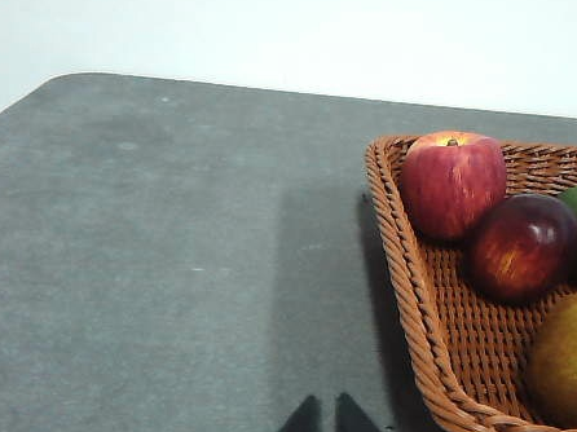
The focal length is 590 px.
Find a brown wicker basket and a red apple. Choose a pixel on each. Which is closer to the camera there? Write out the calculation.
Brown wicker basket: at (467, 340), depth ≈ 32.3 cm
Red apple: at (453, 173), depth ≈ 36.6 cm
Comparison: 32.3 < 36.6
Answer: brown wicker basket
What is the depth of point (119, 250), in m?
0.379
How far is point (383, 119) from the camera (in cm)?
65.5
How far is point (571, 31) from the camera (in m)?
0.678
